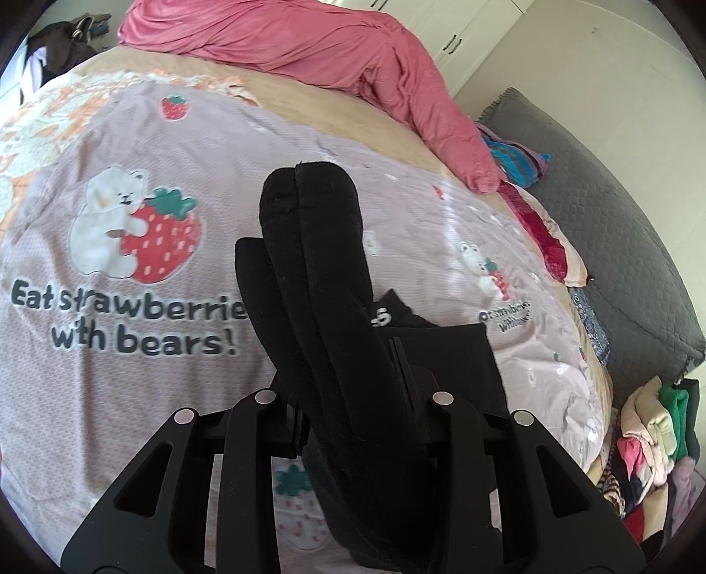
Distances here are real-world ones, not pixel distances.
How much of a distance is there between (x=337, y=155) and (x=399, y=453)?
51.2 centimetres

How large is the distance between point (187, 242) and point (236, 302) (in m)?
0.080

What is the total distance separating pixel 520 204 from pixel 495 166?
22.9 centimetres

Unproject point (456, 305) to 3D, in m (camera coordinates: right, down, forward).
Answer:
(0.155, 0.035, 0.387)

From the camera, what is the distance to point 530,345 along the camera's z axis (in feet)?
1.441

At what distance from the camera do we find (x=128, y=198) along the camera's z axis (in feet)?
0.672

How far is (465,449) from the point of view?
0.173ft

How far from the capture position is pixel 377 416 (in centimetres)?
6.6

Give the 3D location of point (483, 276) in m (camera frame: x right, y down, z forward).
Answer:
(0.255, -0.011, 0.488)

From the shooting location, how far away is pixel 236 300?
9.00 inches

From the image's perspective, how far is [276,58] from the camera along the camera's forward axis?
24.78 inches

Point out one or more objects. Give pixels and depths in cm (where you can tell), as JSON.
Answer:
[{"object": "pink duvet", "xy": [308, 39]}, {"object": "lilac quilt", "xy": [132, 345], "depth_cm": 15.4}]

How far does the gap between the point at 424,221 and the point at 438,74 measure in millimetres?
913

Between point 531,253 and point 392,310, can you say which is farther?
point 531,253

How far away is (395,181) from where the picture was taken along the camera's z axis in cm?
52.5

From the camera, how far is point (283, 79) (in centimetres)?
68.5

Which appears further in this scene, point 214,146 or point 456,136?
point 456,136

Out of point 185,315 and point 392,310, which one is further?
point 392,310
